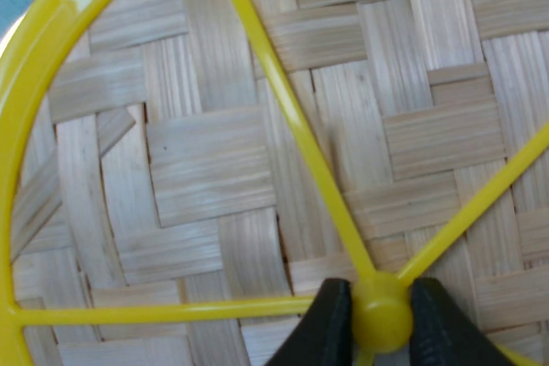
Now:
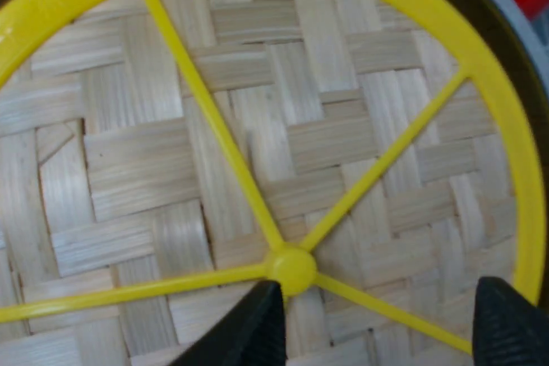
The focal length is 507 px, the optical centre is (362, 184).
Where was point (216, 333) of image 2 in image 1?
on the gripper
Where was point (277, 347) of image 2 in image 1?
on the gripper
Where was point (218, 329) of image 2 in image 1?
on the gripper
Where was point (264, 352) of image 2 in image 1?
on the gripper
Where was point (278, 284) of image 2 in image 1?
on the gripper
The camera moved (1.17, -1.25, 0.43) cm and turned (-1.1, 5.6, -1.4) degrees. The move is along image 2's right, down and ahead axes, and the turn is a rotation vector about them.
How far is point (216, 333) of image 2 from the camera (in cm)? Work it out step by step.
Same point in image 1: it moves with the camera, so can't triangulate
Estimated depth: about 9.0 cm
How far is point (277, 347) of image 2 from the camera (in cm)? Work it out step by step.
Same point in image 1: it moves with the camera, so can't triangulate
Estimated depth: about 10.7 cm
